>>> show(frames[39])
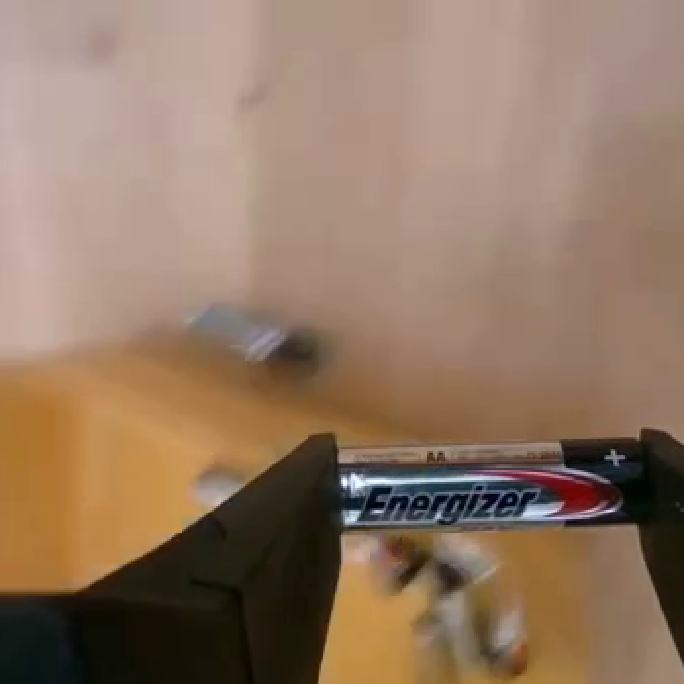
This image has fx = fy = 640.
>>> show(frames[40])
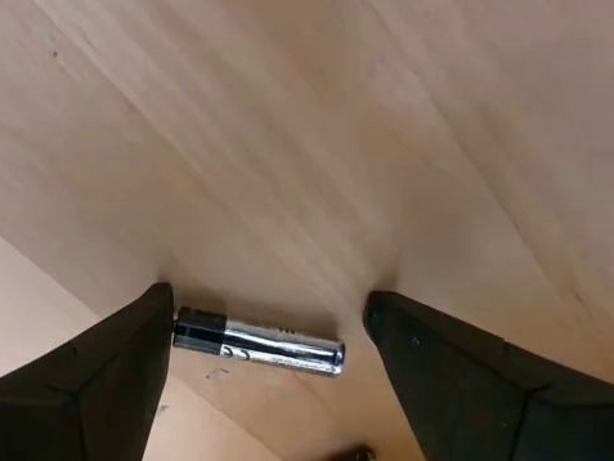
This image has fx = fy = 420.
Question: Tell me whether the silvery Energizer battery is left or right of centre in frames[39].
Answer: right

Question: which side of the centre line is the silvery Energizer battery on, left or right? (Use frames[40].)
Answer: left

